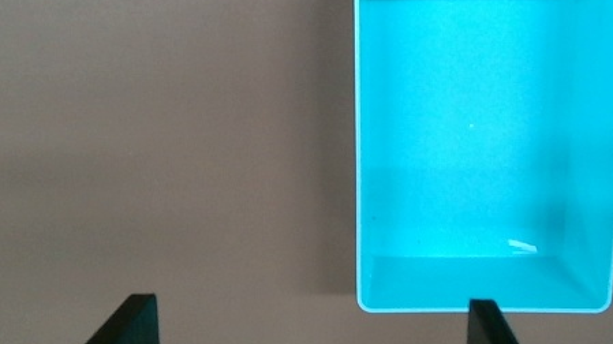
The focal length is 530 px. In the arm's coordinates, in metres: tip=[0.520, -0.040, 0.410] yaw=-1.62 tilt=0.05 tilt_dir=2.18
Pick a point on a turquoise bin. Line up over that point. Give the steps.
Turquoise bin: at (493, 68)
Where the gripper would land: (352, 131)
Gap right in the image ≈ 0.145 m
Gap up in the image ≈ 0.048 m
Image right, in the arm's axes = (cos(yaw), sin(yaw)) = (cos(-1.62), sin(-1.62)) = (-0.049, -0.999)
Image up, in the arm's axes = (-sin(yaw), cos(yaw)) = (0.999, -0.049)
Move = gap right × image right + gap up × image up = 0.145 × (-0.049, -0.999) + 0.048 × (0.999, -0.049) = (0.041, -0.147) m
New position = tip + move = (0.520, -0.040) + (0.041, -0.147) = (0.561, -0.187) m
Distance to move = √(0.041² + (-0.147)²) = 0.153 m
Lined up before the move (within 0.02 m)? 0.153 ≥ 0.02, so no
